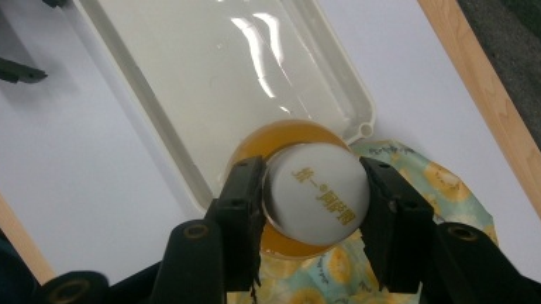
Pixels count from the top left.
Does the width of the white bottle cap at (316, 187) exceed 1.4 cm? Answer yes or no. yes
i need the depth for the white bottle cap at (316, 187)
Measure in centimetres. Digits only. 9.2
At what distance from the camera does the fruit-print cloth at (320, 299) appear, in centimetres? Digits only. 33.0
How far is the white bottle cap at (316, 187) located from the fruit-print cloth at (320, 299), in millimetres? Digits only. 275
